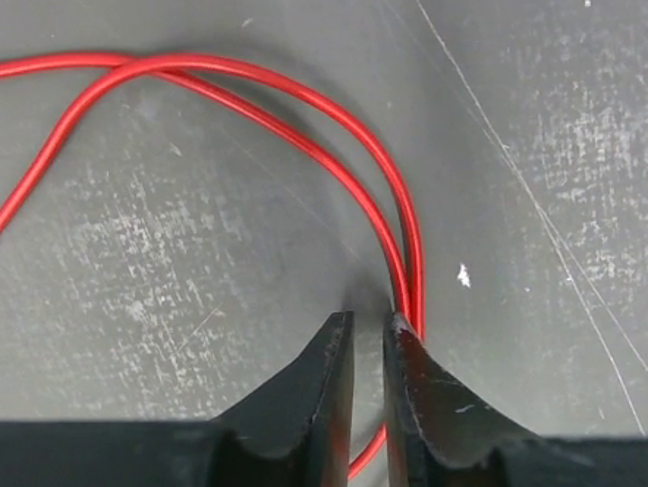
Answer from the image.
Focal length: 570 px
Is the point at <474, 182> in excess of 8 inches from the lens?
No.
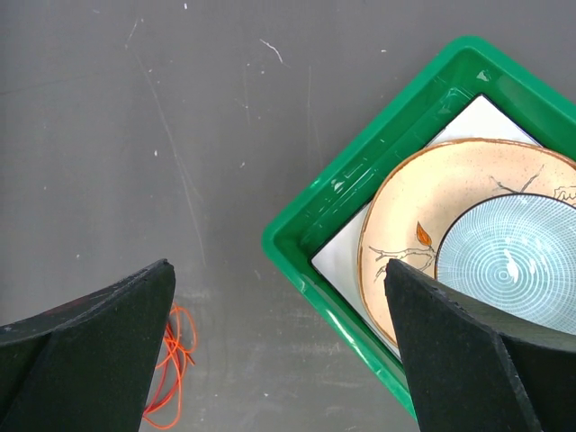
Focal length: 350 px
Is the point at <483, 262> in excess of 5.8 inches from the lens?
Yes.
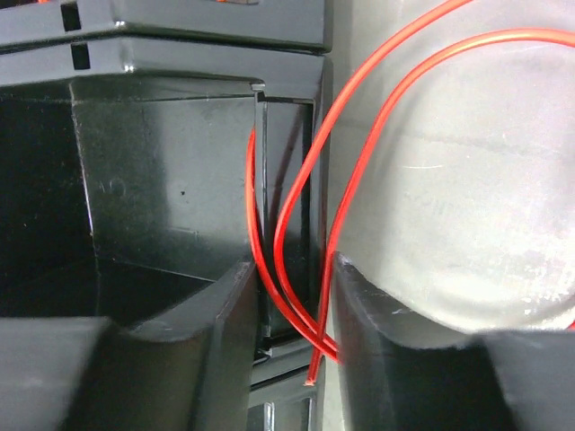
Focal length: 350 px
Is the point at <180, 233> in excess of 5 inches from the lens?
Yes.
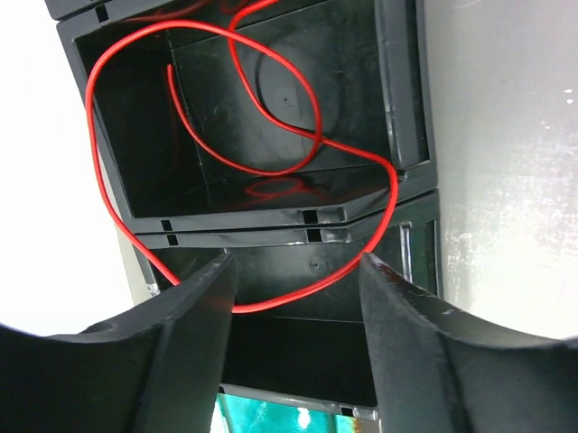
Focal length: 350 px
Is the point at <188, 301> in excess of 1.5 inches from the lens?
Yes.
